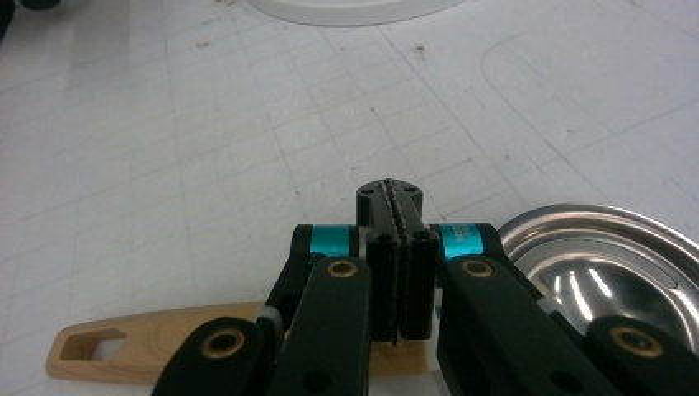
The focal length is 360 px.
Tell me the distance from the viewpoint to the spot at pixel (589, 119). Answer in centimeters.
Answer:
14.9cm
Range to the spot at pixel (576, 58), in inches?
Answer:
6.7in
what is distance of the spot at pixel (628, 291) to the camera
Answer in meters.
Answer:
0.109m
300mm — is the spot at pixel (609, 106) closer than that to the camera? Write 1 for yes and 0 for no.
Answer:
1
